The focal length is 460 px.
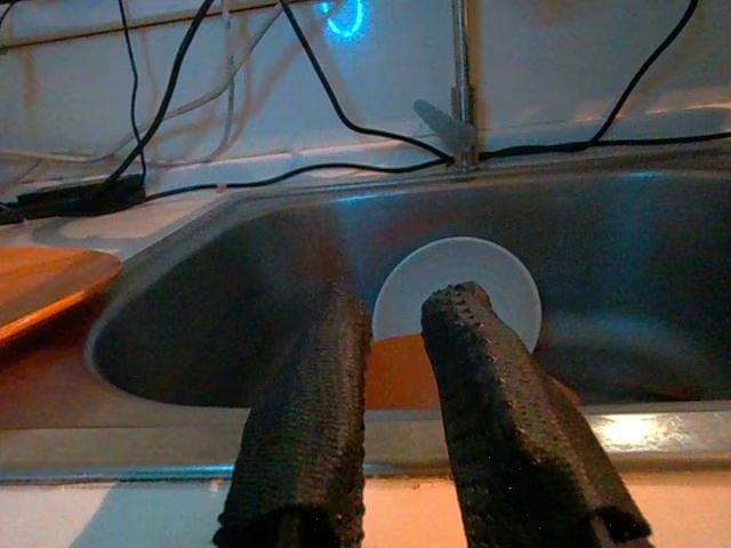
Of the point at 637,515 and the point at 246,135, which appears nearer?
the point at 637,515

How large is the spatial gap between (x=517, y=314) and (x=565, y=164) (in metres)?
0.179

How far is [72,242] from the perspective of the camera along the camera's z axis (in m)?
0.446

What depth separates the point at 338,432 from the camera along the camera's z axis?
2.41 inches

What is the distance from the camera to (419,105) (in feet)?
1.504

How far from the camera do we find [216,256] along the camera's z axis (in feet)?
1.352

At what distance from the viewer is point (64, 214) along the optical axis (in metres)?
0.551

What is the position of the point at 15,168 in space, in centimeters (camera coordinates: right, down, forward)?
(-47.3, -13.9, 61.2)

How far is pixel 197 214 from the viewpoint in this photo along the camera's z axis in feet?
1.596

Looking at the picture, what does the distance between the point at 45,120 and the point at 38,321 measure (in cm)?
54.0

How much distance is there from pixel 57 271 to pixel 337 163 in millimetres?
378

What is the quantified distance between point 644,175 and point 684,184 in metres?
0.035

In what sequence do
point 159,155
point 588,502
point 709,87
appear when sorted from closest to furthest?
point 588,502
point 709,87
point 159,155

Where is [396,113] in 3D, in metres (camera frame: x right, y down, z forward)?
(0.039, -0.188, 0.541)

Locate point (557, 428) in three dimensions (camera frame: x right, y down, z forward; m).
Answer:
(0.026, 0.021, 0.060)

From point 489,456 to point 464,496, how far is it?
0.013m

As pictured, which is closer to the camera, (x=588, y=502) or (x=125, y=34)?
(x=588, y=502)

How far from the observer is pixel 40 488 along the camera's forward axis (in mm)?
149

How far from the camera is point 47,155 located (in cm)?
59.9

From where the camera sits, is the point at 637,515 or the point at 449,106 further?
the point at 449,106

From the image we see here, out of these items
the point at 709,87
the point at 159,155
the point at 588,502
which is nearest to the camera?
the point at 588,502

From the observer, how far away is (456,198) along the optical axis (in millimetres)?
493
